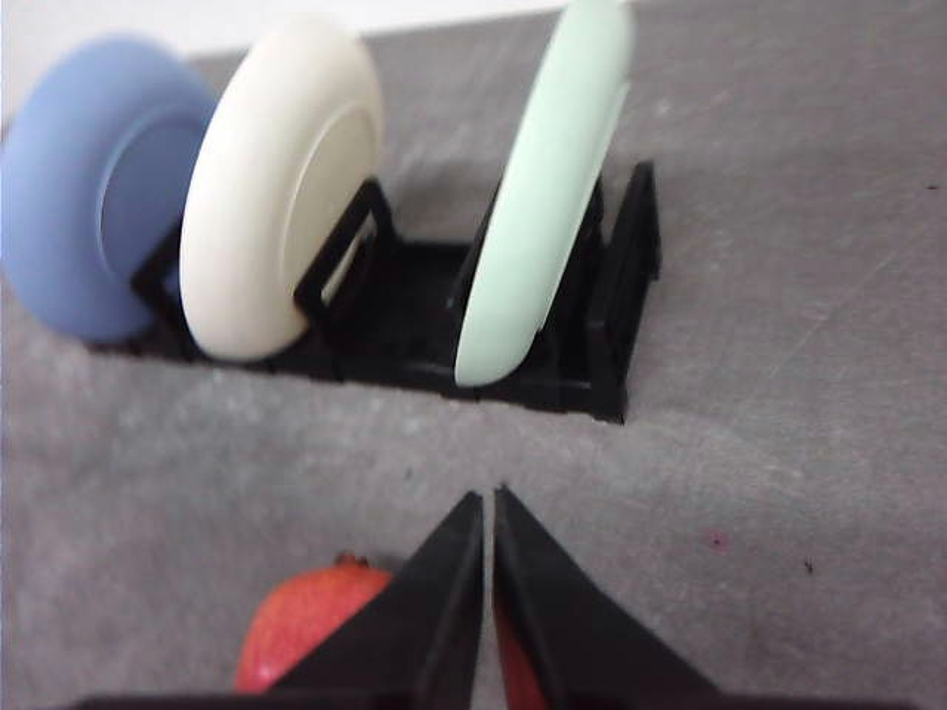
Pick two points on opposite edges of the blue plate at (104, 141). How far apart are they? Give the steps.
Physical size ~ 17.0 cm
Edge pixels: (52, 327), (133, 41)
Size in pixels = sqrt((133 - 52)**2 + (327 - 41)**2) = 297 px
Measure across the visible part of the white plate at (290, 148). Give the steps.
Physical size ~ 17.9 cm
Edge pixels: (203, 348), (344, 32)
Size in pixels = sqrt((344 - 203)**2 + (348 - 32)**2) = 346 px
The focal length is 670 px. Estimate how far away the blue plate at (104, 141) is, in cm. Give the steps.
Distance from the camera = focal length * physical size / size in pixels = 670 * 17.0 / 297 = 38.4 cm
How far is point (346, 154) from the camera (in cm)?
37.5
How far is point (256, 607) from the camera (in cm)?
33.4
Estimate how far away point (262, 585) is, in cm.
34.1
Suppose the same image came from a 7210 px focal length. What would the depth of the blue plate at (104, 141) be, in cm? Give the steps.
Distance from the camera = focal length * physical size / size in pixels = 7210 * 17.0 / 297 = 412.7 cm
